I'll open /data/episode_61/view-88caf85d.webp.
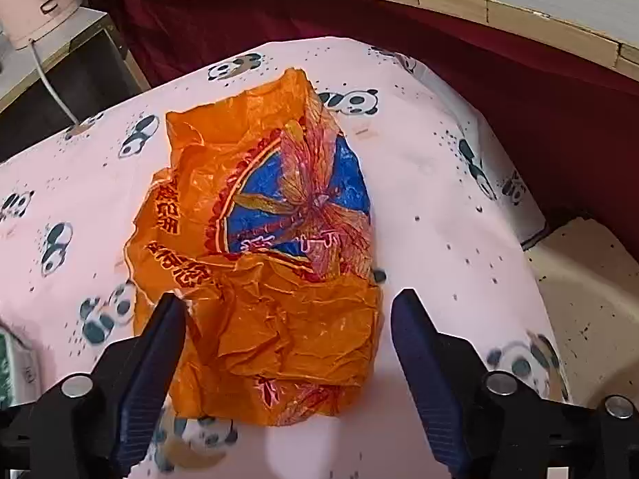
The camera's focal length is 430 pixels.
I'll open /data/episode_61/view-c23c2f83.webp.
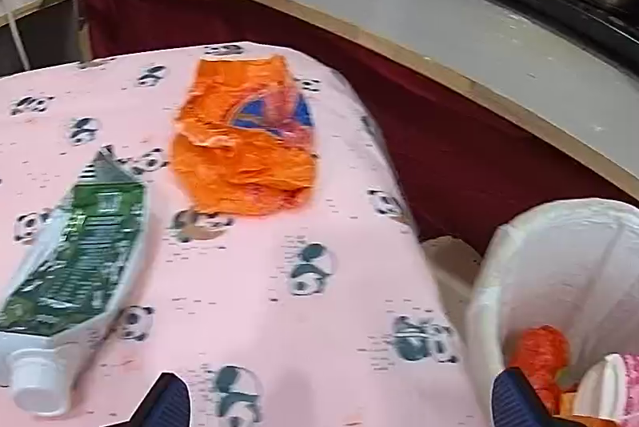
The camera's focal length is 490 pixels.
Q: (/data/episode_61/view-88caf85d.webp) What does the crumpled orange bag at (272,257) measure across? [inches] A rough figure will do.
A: 3
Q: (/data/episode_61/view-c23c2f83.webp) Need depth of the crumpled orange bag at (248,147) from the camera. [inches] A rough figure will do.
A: 11
